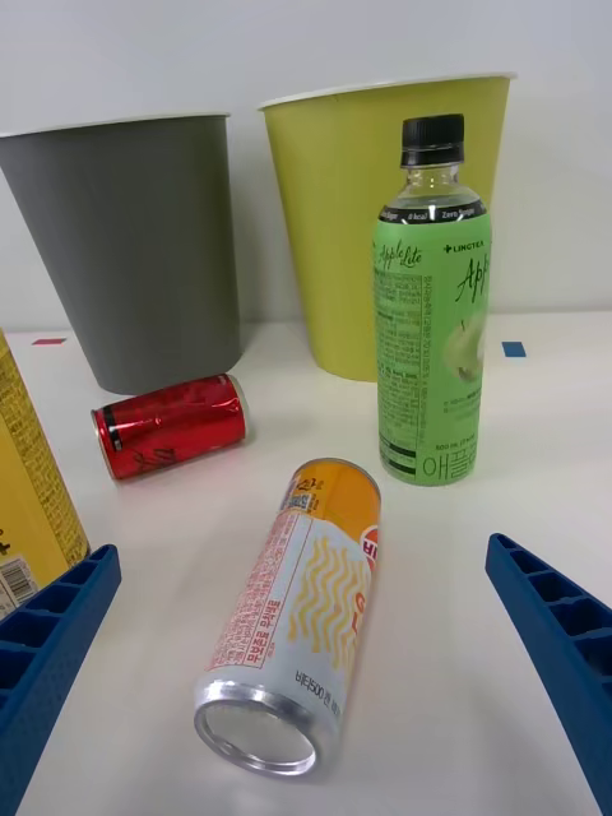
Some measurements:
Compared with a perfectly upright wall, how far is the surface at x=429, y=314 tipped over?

Approx. 1 deg.

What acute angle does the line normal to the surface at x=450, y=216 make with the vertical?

Approx. 59 deg.

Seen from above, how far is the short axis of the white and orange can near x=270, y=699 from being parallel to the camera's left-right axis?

Approx. 19 deg.

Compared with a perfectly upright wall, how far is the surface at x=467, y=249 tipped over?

Approx. 4 deg.

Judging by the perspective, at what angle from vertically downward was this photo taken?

Approx. 61 deg.

